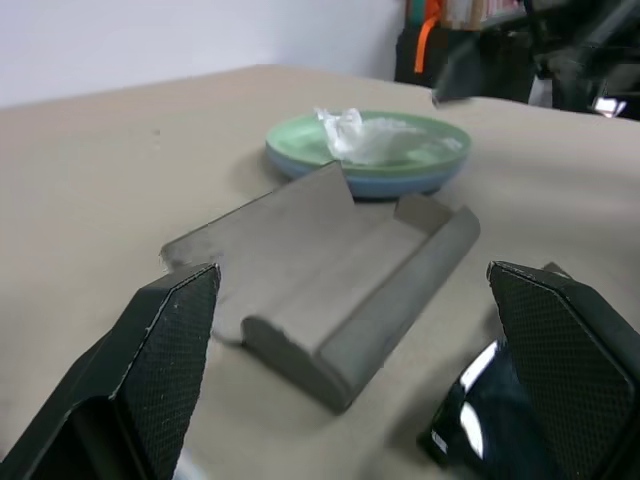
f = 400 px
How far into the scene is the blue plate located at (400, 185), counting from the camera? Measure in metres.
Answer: 0.313 metres
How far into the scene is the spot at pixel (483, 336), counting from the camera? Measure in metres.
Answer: 0.200 metres
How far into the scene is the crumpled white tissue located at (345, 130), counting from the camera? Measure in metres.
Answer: 0.373 metres
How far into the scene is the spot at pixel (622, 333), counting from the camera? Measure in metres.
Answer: 0.064 metres
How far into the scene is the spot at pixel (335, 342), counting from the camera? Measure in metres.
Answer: 0.162 metres
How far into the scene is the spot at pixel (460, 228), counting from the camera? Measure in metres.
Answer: 0.246 metres
